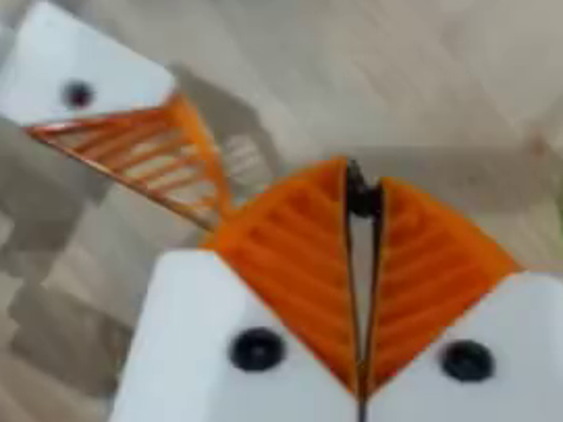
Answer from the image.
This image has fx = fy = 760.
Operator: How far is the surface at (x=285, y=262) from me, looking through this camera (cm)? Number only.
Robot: 16.9
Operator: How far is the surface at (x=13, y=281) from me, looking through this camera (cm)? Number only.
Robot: 43.6
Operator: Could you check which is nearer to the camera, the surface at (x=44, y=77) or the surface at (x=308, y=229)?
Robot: surface at (x=308, y=229)
